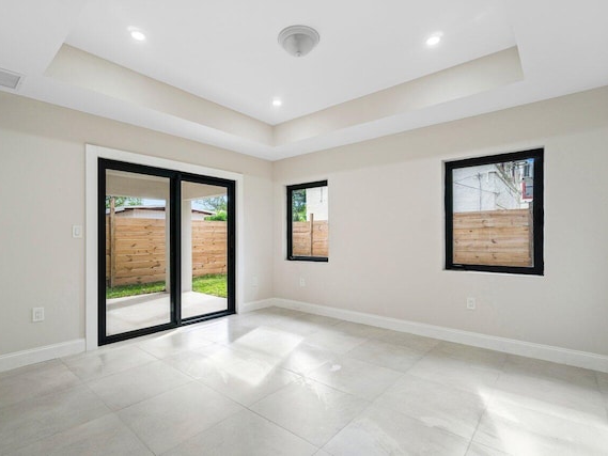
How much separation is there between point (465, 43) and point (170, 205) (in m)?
3.54

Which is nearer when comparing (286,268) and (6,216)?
(6,216)

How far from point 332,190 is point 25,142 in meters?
3.43

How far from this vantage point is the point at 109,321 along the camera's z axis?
3.89 metres

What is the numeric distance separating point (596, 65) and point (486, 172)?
1.22 meters

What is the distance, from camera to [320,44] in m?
2.68

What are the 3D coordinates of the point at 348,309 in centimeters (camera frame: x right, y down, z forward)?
(60, 110, 436)

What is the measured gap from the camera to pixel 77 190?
3.12m

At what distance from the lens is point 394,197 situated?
3.96 meters

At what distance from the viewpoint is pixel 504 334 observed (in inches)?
127

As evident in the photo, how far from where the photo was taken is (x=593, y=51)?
2.33 meters

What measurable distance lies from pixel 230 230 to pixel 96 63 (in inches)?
104

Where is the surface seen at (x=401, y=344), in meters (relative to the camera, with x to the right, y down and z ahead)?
(1.02, 1.23, 3.41)

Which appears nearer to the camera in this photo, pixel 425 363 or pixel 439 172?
pixel 425 363

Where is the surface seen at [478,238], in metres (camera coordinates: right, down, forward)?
(1.88, 0.12, 3.54)

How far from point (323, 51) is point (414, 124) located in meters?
1.43

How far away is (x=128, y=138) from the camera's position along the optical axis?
11.5 feet

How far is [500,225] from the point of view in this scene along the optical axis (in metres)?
3.38

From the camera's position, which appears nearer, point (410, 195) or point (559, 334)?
point (559, 334)

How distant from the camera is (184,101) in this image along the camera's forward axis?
343 centimetres

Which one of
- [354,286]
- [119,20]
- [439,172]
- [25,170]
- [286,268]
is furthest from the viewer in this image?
[286,268]

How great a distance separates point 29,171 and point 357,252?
3626 mm

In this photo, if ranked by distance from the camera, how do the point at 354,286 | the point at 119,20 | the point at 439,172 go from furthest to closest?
1. the point at 354,286
2. the point at 439,172
3. the point at 119,20
